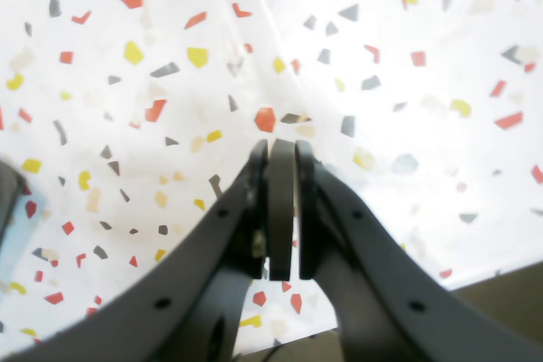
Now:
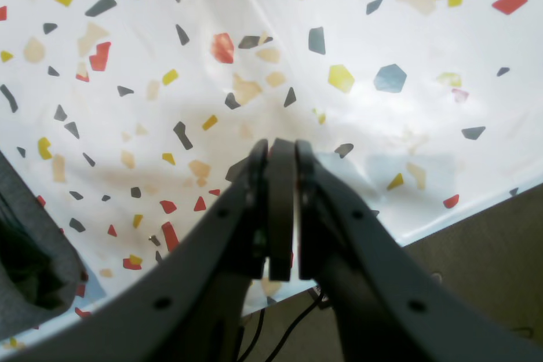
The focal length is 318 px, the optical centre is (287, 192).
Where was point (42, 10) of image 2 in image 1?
[110, 64]
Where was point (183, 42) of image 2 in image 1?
[232, 109]
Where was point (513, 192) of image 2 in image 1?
[497, 272]
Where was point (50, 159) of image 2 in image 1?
[88, 191]
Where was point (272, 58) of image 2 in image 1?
[308, 134]
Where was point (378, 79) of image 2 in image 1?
[395, 164]
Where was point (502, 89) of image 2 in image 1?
[494, 186]
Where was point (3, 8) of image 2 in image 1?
[69, 53]
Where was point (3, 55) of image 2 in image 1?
[62, 94]
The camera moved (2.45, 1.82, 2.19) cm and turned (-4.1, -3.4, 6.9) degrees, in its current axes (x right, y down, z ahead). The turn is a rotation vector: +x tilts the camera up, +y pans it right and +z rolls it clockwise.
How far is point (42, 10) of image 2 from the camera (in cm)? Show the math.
Same point in image 1: (110, 64)
Lens distortion: small
Corrected for the turn = (110, 64) rotated by (4.1, 3.4, -6.9) degrees = (114, 63)
Disparity in x = 114 - 42 = 72 px
Pixels from centre = 114 - 287 = -173 px
Depth = (focal length * move right - pixels from centre * move ahead) / disparity = (318 * 2.45 - (-173) * 2.19) / 72 = (779.1 - (-378.87)) / 72 = 1157.97 / 72 = 16.1 cm
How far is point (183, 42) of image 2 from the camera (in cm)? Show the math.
Same point in image 1: (232, 109)
Lens distortion: small
Corrected for the turn = (232, 109) rotated by (4.1, 3.4, -6.9) degrees = (239, 91)
Disparity in x = 239 - 183 = 56 px
Pixels from centre = 239 - 287 = -48 px
Depth = (focal length * move right - pixels from centre * move ahead) / disparity = (318 * 2.45 - (-48) * 2.19) / 56 = (779.1 - (-105.12)) / 56 = 884.22 / 56 = 15.8 cm
